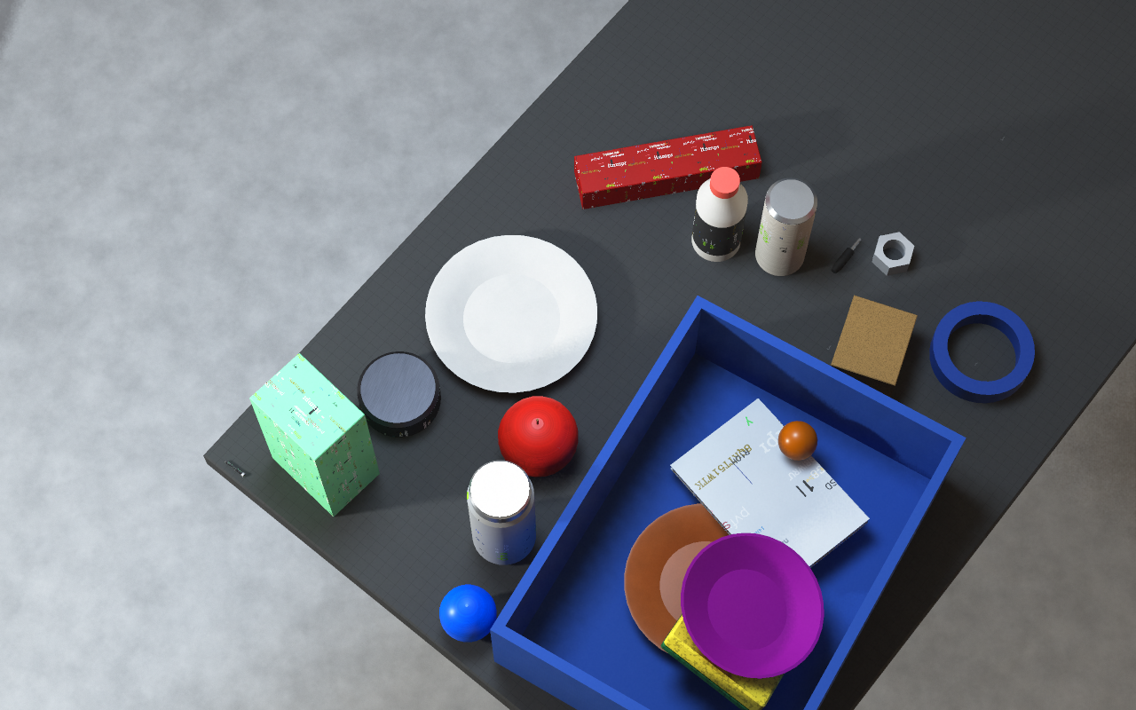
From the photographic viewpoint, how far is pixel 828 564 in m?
2.11

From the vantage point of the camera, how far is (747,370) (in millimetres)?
2159

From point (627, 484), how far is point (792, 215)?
322mm

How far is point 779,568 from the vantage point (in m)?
2.04

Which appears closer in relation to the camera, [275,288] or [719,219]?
[719,219]

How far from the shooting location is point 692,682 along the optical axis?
6.761 ft

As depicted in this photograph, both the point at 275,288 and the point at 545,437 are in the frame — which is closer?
the point at 545,437

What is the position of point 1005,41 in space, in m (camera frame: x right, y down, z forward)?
(0.492, -0.353, 2.345)

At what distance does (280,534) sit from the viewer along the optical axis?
301.9 centimetres

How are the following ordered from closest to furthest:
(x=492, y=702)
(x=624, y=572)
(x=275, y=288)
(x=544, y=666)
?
(x=544, y=666) < (x=624, y=572) < (x=492, y=702) < (x=275, y=288)

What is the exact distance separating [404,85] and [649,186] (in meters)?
1.14

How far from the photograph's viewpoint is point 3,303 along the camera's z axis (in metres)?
3.16

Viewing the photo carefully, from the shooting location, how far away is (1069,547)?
301.1 centimetres

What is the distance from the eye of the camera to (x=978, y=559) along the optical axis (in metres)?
3.00

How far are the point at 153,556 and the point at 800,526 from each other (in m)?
1.24

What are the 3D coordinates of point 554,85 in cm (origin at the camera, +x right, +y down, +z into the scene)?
(-1.5, -30.0, 232.3)

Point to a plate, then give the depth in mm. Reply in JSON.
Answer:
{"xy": [511, 313], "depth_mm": 2212}

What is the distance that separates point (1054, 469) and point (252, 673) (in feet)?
3.93
